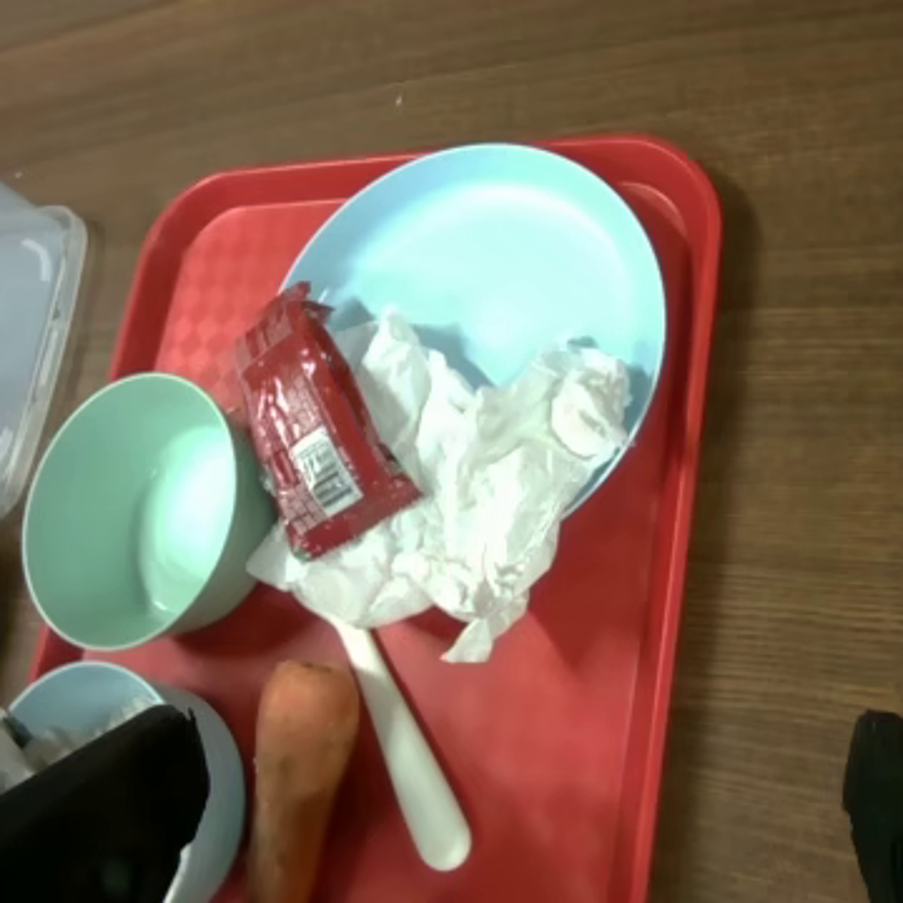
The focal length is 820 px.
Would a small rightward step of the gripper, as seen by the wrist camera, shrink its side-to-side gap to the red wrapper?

No

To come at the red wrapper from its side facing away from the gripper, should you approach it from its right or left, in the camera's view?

Left

